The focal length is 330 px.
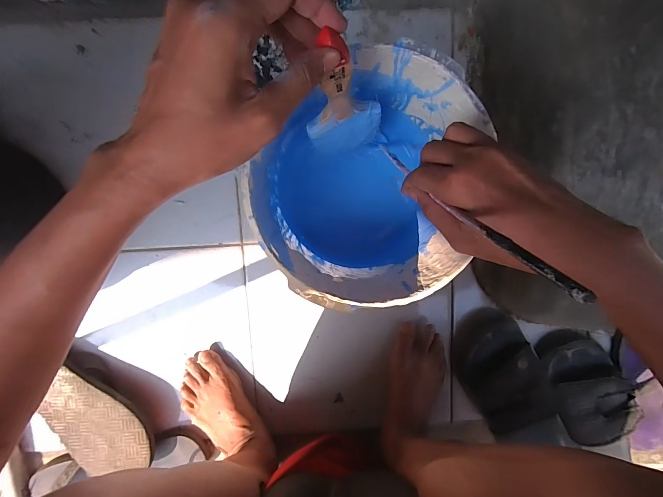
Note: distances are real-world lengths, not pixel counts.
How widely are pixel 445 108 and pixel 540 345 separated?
1.274ft

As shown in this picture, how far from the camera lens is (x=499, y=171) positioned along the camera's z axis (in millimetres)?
197

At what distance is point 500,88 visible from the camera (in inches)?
17.07

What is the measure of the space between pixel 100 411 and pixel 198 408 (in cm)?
12.7

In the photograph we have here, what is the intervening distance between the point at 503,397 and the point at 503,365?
4.3cm

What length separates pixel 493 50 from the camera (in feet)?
1.418

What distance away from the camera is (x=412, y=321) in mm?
480

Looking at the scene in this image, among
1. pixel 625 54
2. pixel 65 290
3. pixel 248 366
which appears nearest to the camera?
pixel 65 290

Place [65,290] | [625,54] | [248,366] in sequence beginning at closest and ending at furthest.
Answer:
[65,290] → [625,54] → [248,366]

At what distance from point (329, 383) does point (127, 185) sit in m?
0.432

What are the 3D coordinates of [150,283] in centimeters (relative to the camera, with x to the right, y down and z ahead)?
(-25.7, 5.0, 46.9)

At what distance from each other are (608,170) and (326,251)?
346mm

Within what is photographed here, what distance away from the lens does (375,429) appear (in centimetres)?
49.7

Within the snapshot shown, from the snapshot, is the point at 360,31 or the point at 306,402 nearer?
the point at 360,31

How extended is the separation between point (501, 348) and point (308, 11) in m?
0.472

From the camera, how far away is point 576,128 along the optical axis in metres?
0.375

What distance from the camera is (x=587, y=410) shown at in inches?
18.03

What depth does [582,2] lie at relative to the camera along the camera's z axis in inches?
14.16

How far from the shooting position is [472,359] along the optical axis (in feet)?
1.572

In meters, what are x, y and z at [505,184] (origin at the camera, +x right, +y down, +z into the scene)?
(0.103, -0.038, 0.195)

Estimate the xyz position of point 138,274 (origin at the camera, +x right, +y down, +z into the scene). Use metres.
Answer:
(-0.272, 0.037, 0.463)

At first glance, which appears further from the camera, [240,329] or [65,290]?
[240,329]

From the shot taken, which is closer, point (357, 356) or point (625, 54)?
point (625, 54)
